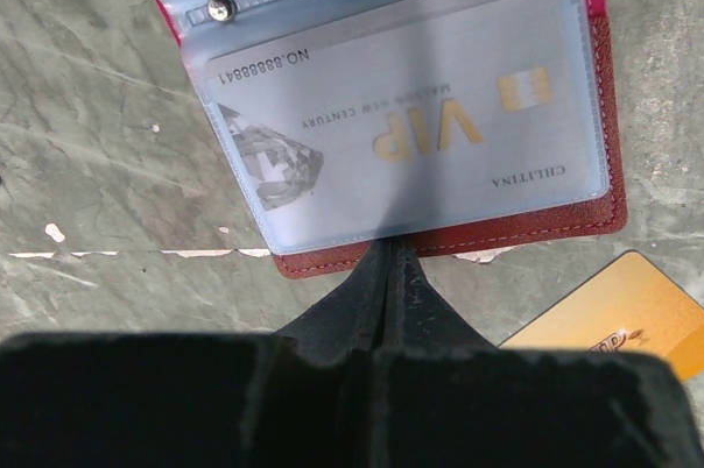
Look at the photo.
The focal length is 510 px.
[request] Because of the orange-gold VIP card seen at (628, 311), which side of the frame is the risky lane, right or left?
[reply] right
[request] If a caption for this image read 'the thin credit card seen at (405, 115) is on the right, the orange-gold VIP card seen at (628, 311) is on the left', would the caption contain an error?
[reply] yes
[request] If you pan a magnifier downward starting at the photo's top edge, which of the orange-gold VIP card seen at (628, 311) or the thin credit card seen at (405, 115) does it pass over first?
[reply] the thin credit card
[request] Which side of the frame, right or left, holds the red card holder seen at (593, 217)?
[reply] right
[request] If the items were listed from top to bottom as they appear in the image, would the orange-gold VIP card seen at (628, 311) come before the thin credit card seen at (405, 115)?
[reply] no
